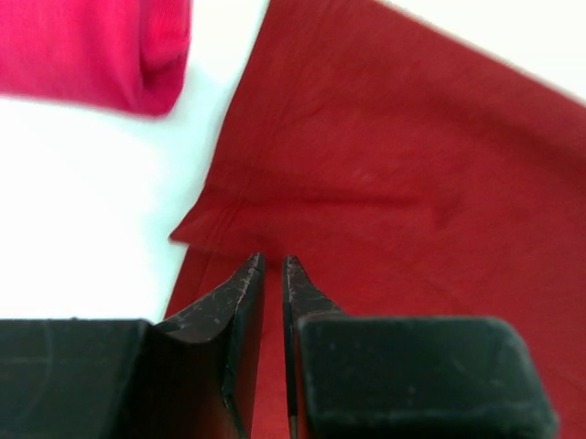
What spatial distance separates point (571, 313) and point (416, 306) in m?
0.08

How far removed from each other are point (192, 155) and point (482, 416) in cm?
16.8

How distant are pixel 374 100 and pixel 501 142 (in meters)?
0.06

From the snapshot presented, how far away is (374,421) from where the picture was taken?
0.096 feet

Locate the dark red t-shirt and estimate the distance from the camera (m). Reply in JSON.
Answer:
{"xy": [385, 164], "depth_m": 0.173}

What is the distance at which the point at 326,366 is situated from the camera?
32 millimetres

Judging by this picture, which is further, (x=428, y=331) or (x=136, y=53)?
(x=136, y=53)

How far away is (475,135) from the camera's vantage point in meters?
0.17

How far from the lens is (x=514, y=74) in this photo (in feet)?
0.52

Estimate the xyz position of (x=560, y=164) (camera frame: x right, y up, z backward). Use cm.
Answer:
(13.0, 2.8, -16.8)

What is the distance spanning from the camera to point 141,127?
175mm

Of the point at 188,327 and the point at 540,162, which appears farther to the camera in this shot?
the point at 540,162

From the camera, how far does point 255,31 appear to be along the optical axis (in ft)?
0.54

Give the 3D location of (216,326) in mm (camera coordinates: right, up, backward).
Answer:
(-15, -22, -76)

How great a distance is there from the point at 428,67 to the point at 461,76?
16mm

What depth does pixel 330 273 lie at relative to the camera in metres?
0.18

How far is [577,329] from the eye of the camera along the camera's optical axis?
7.46 inches

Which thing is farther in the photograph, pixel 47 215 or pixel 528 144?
pixel 47 215
